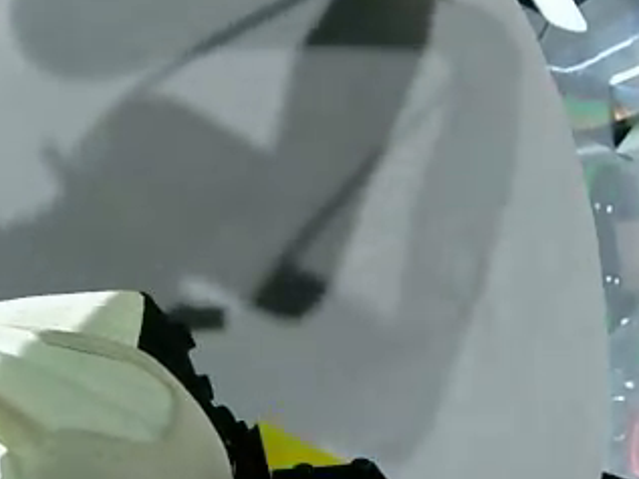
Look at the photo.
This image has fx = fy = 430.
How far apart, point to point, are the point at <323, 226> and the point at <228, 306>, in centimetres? Looks like 9.3 cm.
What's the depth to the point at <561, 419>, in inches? Close to 17.3 in.
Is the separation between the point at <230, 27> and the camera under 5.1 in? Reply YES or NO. NO
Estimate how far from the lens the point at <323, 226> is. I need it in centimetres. Looks like 32.2 cm.
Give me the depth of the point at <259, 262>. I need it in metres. Estimated at 0.298 m.
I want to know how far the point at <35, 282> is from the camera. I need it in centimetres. That's 23.1 cm.
